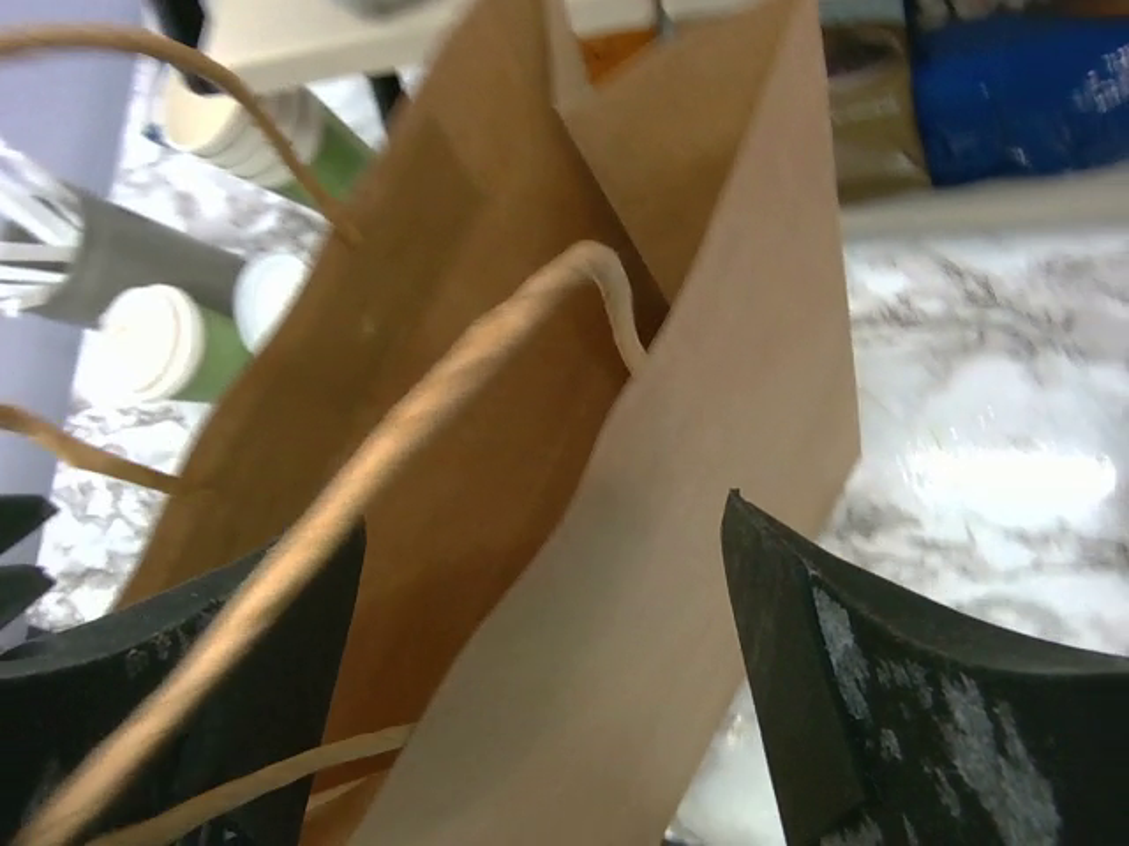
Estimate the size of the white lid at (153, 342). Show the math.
Real size ~ 8.3 cm
Opposite edges: (153, 286), (153, 399)
Apparent size = 399 - 286 = 113 px
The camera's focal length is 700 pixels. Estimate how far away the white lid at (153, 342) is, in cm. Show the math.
Distance = focal length * real size / apparent size = 700 * 8.3 / 113 = 51.4 cm
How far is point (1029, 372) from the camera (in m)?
0.377
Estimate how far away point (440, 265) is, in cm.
21.1
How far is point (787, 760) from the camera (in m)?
0.109
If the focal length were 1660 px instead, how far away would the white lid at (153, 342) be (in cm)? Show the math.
Distance = focal length * real size / apparent size = 1660 * 8.3 / 113 = 121.9 cm
